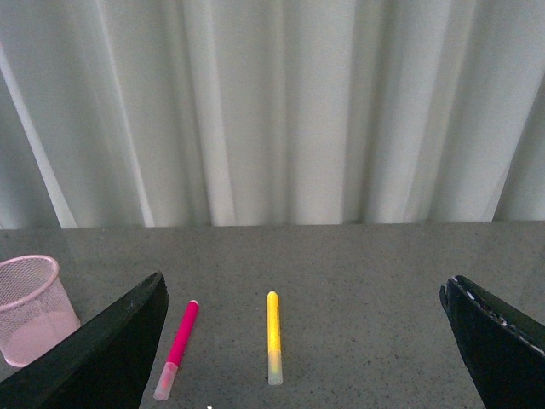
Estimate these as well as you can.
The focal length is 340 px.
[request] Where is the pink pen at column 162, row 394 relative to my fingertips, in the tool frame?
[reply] Left by 4.8 in, down by 10.7 in and forward by 5.1 in.
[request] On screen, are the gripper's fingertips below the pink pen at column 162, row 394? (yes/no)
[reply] No.
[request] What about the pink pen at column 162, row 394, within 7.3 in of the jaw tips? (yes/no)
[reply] No.
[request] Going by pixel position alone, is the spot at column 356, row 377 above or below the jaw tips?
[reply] Below.
